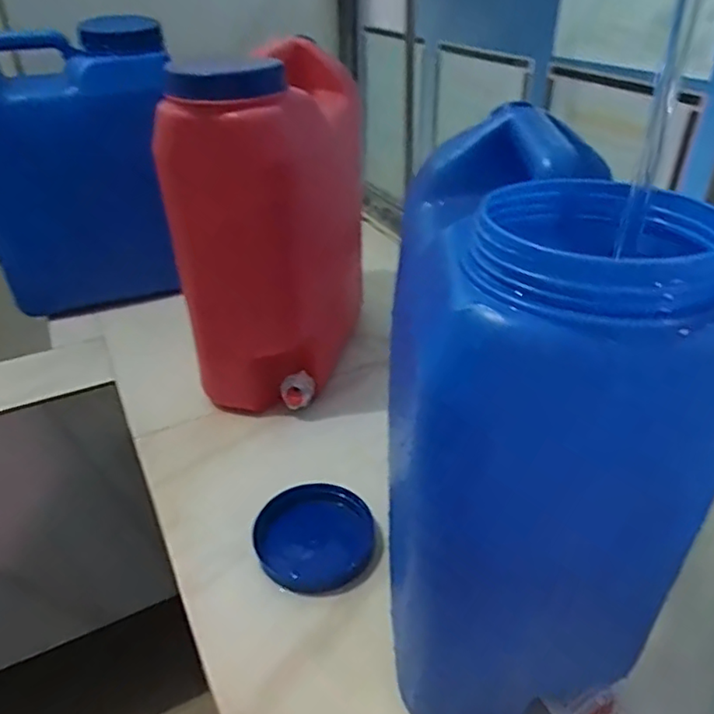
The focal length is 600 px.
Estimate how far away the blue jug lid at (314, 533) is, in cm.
61.7
